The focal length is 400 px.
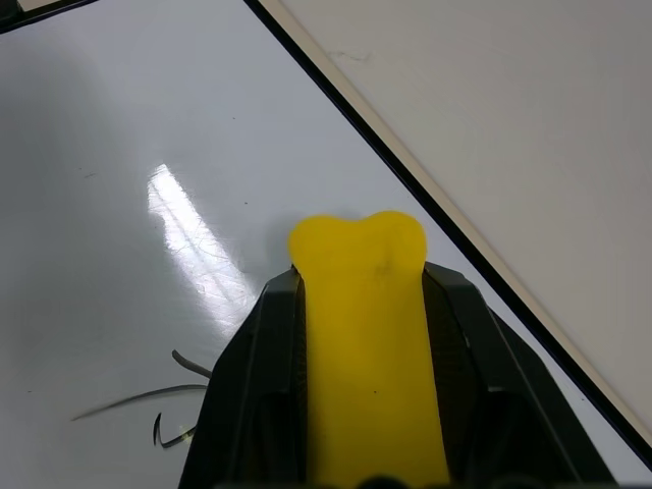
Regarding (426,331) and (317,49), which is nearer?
(426,331)

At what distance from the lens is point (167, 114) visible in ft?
0.418

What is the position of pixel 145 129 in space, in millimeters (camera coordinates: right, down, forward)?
(-55, -36, 125)

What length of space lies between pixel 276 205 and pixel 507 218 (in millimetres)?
73

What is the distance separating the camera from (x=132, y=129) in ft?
0.410

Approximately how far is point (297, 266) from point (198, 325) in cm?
3.6

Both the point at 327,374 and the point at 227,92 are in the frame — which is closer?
the point at 327,374

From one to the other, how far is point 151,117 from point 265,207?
47 millimetres

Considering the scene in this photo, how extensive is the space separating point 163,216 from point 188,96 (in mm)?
42

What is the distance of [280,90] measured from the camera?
0.132 metres

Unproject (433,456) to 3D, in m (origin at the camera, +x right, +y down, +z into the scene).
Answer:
(0.022, 0.041, 0.077)

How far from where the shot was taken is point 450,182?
12.9 centimetres

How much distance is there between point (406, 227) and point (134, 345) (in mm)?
77

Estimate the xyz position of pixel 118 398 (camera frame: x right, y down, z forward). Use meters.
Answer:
(-0.051, 0.039, 0.101)

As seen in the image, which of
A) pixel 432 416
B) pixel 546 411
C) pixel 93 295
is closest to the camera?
pixel 546 411

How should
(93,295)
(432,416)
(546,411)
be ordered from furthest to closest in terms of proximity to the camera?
(93,295) > (432,416) > (546,411)

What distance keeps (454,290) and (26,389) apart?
10.6 cm

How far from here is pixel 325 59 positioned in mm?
139

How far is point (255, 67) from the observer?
5.28 inches

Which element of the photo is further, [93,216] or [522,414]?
[93,216]

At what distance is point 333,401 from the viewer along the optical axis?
81 millimetres

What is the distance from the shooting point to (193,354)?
4.21 inches

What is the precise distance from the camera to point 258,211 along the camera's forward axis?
121 mm
